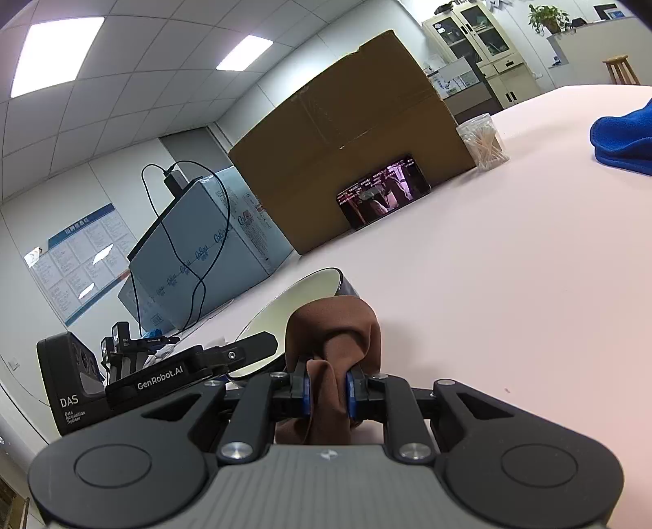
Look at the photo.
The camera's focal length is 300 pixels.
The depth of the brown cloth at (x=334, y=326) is 13 cm.
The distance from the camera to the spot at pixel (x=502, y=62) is 231 cm.
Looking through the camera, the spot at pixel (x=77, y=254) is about 217 cm away.
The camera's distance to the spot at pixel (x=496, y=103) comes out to 170 cm.
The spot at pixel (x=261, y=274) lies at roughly 72 cm from the camera.
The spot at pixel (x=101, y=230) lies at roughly 244 cm from the camera.
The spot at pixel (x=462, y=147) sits 45 cm from the camera.
